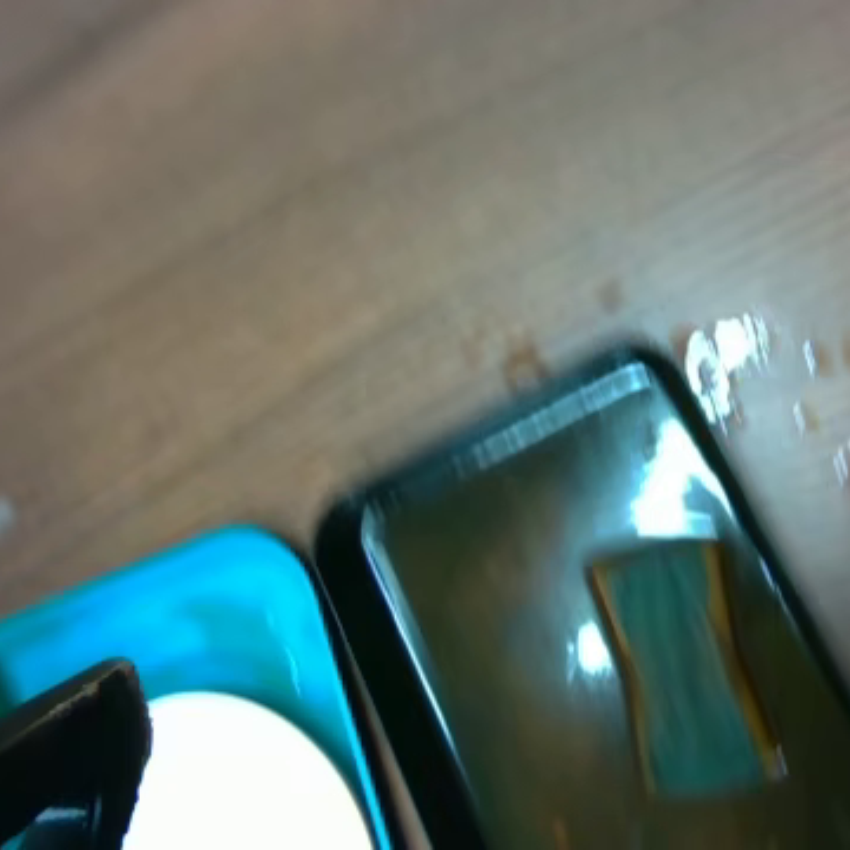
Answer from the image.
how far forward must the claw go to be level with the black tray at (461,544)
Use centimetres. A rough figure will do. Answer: Still 24 cm.
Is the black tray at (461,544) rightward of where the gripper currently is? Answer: nope
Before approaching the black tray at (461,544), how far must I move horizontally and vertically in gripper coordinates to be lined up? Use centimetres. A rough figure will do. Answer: Move the gripper 3 cm to the left and 14 cm down.
